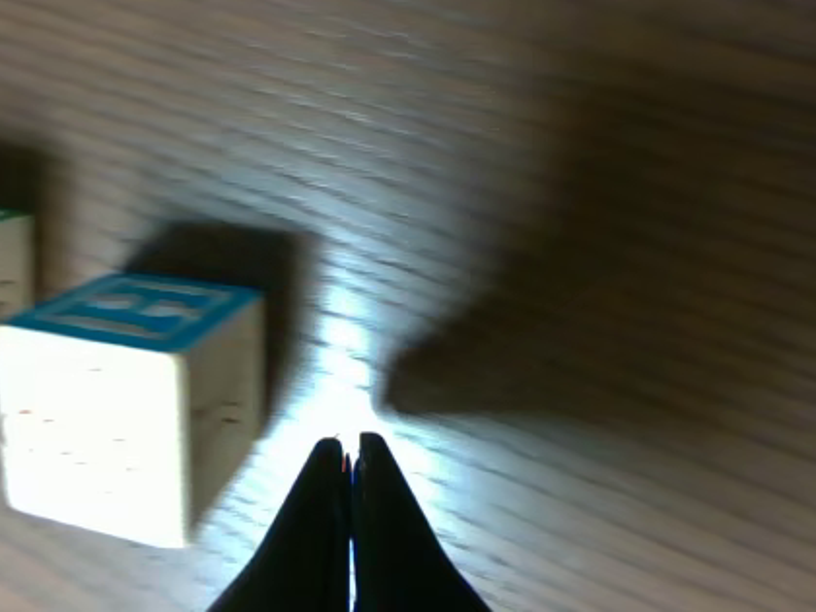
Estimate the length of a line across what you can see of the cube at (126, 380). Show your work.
Actual size ≈ 4.1 cm
Edges: (126, 274), (126, 537)
Apparent size = 537 − 274 = 263 px
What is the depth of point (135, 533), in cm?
9.0
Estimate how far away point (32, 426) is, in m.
0.091
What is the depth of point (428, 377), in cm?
10.2
